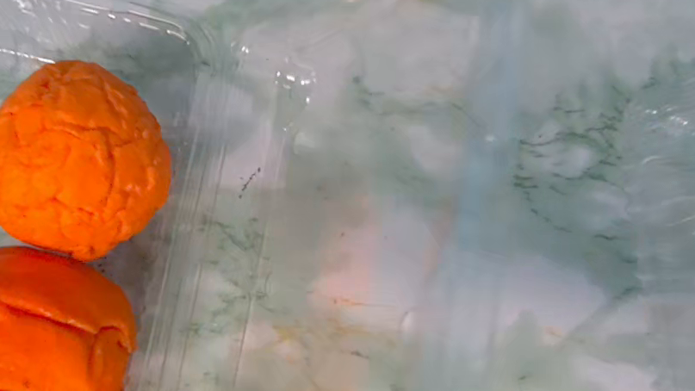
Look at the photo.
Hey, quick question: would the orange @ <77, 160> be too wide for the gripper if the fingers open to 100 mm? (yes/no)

No

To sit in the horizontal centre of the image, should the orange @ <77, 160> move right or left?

Right

